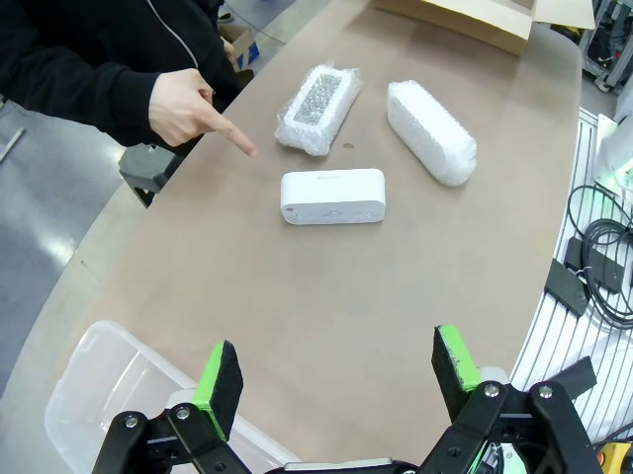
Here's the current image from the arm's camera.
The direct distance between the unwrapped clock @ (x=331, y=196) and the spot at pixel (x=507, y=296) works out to 27 cm.
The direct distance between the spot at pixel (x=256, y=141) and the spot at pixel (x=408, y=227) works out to 28 cm.
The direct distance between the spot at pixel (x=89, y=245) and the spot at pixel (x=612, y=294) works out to 204 cm.
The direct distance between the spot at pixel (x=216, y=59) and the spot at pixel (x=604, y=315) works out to 93 cm.
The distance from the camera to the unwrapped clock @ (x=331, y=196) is 44 cm.
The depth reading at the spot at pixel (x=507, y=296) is 43 cm.
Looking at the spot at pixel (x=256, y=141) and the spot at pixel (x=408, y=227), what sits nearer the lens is the spot at pixel (x=408, y=227).
